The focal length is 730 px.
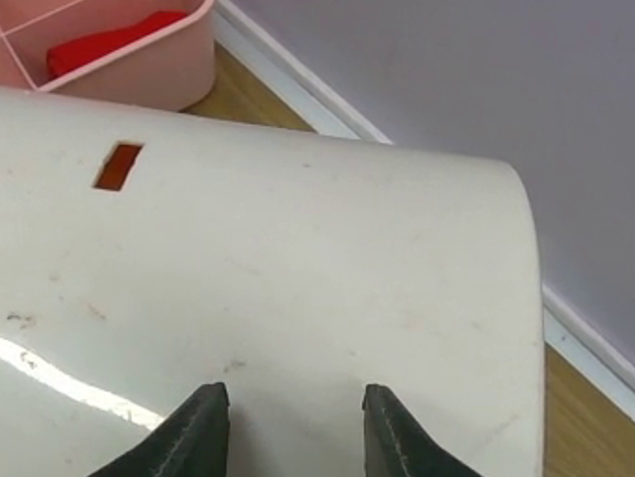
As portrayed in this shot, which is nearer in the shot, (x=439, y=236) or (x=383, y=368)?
(x=383, y=368)

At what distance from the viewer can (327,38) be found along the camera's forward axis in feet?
1.529

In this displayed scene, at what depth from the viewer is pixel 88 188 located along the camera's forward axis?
0.567 feet

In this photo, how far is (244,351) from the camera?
0.491 ft

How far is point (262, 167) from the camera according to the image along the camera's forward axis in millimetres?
181

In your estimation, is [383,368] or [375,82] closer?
[383,368]

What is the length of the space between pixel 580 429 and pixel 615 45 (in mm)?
207

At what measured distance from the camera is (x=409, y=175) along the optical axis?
185 mm

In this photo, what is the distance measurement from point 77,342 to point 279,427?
0.148 ft

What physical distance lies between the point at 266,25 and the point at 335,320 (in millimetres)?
392

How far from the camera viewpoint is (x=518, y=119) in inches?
14.79

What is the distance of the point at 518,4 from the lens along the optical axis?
33.3 centimetres

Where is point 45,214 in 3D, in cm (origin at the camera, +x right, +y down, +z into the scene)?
(-6.2, -0.5, 16.7)

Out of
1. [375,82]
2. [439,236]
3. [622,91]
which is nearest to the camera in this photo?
[439,236]

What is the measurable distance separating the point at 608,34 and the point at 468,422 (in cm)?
21.9

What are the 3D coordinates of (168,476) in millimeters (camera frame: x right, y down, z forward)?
(-20, 32, 95)

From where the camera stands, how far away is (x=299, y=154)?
0.186 meters

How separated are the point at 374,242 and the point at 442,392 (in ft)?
0.126

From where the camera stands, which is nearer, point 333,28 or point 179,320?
point 179,320

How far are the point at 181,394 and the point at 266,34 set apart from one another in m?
0.407

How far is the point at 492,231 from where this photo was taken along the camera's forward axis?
0.173 metres

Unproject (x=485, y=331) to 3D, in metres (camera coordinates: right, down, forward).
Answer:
(0.036, 0.020, 0.155)

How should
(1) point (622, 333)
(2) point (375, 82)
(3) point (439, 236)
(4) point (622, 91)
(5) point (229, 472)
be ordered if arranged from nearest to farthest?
(5) point (229, 472) → (3) point (439, 236) → (4) point (622, 91) → (1) point (622, 333) → (2) point (375, 82)
